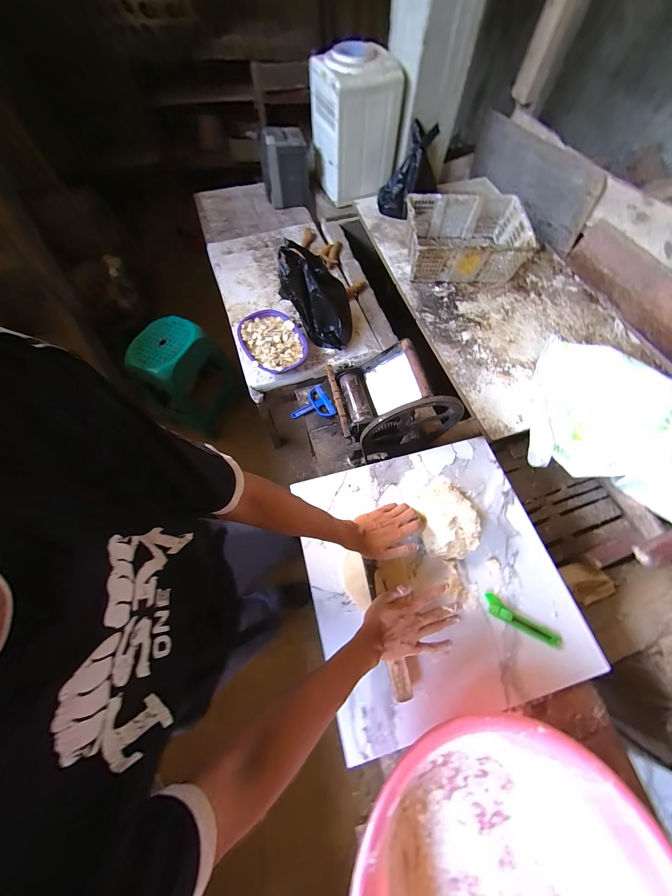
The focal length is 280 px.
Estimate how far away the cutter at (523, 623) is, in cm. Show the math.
Opposite edges: (484, 597), (562, 646)
Real size across the line of sight ≈ 17.5 cm
Size in the image = √((562 - 484)² + (646 - 597)²) = 92 px
Depth = focal length × real size / size in the image = 280 × 17.5 / 92 = 53.3 cm
